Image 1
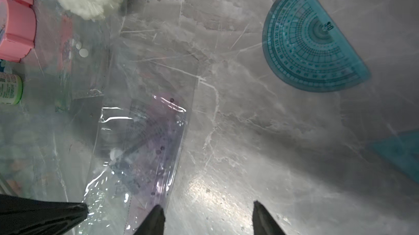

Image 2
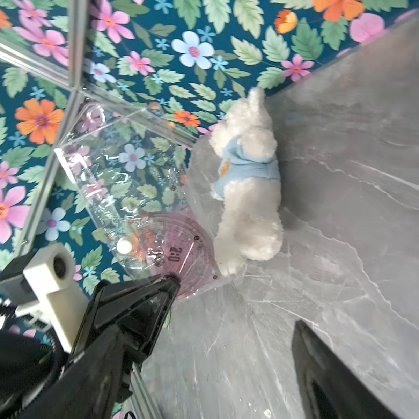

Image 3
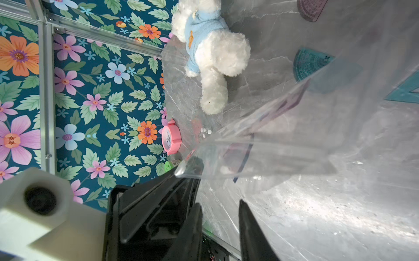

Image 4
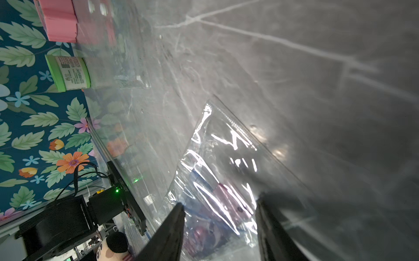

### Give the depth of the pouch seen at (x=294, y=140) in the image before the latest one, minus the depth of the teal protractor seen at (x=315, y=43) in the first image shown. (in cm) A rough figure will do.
13 cm.

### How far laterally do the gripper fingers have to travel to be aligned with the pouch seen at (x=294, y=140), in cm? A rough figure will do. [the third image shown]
15 cm to the right.

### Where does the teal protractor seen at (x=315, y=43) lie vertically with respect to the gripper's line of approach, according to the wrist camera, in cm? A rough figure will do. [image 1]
7 cm up.

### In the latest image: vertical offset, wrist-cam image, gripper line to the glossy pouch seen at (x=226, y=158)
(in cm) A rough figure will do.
2 cm up.

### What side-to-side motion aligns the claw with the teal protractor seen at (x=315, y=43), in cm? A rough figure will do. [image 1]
9 cm to the right.

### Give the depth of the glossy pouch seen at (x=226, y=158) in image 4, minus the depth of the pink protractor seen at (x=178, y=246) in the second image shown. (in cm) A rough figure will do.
-11 cm.

